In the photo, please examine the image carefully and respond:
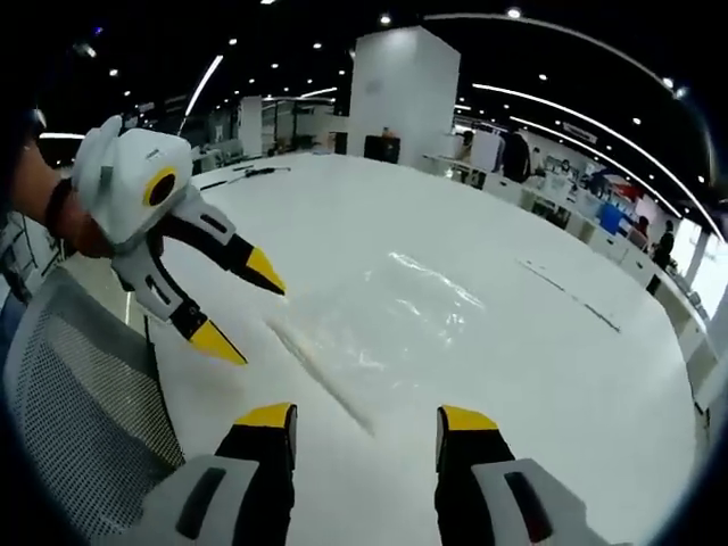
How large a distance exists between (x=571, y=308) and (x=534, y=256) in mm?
181

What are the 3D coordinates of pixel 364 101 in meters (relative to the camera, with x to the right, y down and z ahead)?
(-0.008, -2.154, 2.137)

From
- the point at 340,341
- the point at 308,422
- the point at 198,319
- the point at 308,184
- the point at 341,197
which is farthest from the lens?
the point at 308,184

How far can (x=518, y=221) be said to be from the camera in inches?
26.14

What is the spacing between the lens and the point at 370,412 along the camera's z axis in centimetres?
18.1

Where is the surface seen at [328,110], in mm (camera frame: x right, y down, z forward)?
(-885, -4273, 4532)

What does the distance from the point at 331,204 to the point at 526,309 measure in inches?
18.84

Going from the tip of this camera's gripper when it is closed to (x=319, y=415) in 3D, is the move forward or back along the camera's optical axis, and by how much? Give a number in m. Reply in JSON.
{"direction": "forward", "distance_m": 0.047}

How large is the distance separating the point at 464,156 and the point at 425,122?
1.994 ft

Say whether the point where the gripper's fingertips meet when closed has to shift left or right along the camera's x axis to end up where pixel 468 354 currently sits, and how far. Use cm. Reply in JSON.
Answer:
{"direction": "right", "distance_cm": 9.8}

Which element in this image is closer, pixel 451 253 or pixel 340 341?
pixel 340 341

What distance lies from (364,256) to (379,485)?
31.0 cm

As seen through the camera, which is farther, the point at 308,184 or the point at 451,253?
the point at 308,184

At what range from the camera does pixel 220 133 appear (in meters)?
3.88

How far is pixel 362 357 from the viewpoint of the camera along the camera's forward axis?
8.87 inches

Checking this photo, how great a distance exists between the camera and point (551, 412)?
170 mm

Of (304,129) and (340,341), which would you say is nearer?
(340,341)

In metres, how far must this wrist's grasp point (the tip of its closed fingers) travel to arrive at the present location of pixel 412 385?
0.09

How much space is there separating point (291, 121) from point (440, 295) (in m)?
6.26

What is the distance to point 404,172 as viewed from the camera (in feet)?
3.39

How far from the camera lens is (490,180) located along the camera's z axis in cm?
187.1

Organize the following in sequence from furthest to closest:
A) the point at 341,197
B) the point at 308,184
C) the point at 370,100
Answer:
the point at 370,100 → the point at 308,184 → the point at 341,197

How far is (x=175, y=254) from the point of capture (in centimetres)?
34.8

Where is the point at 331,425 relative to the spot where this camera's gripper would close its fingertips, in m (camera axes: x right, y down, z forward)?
(-0.038, 0.053, 0.041)

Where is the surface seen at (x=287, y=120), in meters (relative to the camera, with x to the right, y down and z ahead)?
(-1.896, -4.130, 4.555)

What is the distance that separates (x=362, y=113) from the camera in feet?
7.33

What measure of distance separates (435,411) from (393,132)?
272.0cm
